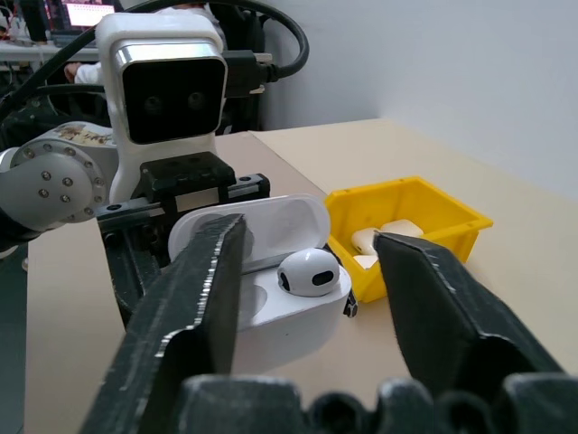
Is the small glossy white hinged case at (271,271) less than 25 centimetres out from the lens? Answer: yes
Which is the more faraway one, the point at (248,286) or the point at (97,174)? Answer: the point at (97,174)
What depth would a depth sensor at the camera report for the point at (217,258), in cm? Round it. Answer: The point at (217,258) sits about 7 centimetres away.
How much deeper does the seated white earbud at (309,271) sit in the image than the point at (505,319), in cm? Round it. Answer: Roughly 5 centimetres.
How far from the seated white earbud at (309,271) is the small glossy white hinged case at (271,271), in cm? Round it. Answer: That's roughly 2 centimetres.
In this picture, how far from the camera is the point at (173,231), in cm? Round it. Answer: Somewhere near 13 centimetres.
